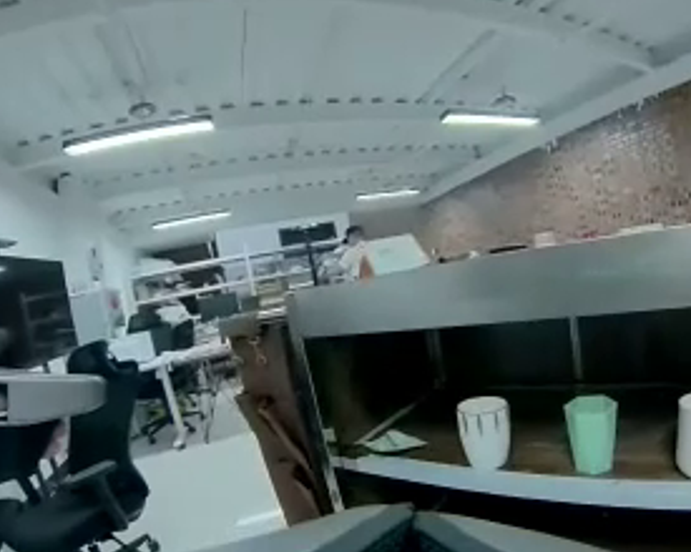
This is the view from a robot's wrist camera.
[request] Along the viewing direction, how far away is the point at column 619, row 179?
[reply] About 11 ft.
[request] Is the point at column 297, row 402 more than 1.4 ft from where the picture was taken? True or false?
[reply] True.
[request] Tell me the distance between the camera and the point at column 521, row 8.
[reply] About 8 ft.
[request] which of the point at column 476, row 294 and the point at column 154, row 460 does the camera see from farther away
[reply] The point at column 154, row 460.
